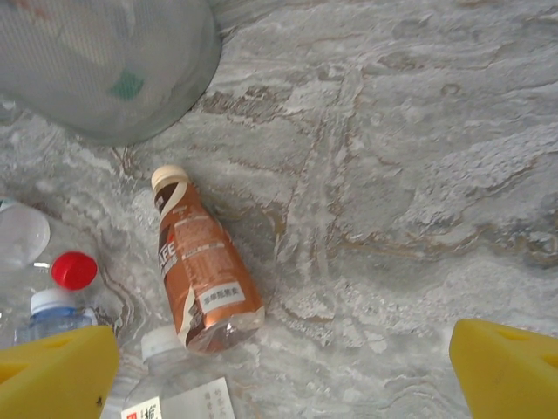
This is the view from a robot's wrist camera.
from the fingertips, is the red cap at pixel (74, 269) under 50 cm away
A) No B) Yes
B
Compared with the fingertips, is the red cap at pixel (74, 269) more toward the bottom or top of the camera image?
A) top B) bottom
A
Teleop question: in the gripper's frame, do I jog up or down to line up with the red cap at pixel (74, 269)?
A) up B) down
B
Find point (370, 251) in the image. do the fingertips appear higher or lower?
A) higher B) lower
B
